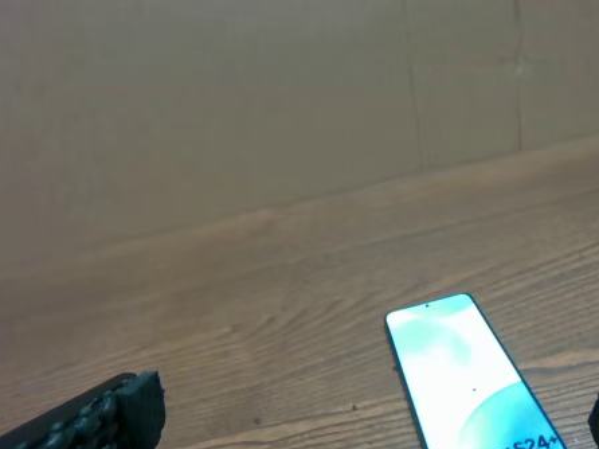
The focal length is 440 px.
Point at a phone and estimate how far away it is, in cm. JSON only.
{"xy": [493, 442], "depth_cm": 24.8}
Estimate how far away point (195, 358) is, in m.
0.372
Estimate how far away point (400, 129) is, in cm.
60.3
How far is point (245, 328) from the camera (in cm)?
39.6
